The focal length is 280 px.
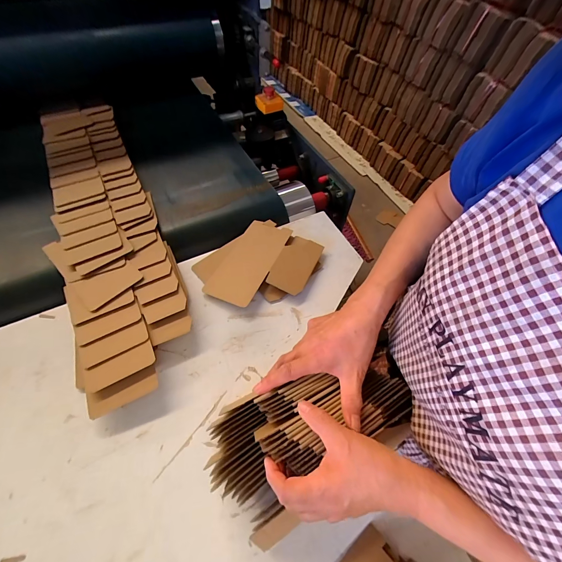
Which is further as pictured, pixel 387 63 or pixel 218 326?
pixel 387 63

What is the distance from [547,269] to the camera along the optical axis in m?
0.174

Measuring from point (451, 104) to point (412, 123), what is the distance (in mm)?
325

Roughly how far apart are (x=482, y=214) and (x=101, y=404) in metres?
0.577

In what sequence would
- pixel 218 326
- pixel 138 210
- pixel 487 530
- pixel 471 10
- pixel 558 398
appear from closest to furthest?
1. pixel 558 398
2. pixel 487 530
3. pixel 218 326
4. pixel 138 210
5. pixel 471 10

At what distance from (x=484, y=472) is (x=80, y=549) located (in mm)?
535

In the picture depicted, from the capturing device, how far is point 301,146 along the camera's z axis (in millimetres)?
1091

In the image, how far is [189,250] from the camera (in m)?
0.747

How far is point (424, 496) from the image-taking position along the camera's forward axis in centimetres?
24.6

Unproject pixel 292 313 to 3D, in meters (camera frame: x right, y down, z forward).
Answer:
(0.025, 0.071, 0.609)

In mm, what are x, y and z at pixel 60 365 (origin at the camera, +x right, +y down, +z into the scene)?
(-415, 159, 525)

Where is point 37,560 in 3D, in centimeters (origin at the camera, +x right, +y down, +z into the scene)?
(-33.9, 38.8, 38.7)

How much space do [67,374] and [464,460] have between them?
62.1cm

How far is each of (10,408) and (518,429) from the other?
70.1cm

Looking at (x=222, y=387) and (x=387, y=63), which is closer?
(x=222, y=387)

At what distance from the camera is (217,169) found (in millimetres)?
799

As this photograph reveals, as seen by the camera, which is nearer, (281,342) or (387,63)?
(281,342)

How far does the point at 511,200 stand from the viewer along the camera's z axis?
7.71 inches

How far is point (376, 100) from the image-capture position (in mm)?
2117

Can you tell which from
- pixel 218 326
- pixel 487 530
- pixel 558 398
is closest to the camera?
pixel 558 398

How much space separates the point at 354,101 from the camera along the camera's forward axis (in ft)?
7.613

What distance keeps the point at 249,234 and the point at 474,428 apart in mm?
595

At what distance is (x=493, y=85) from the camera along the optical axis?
1.398 metres
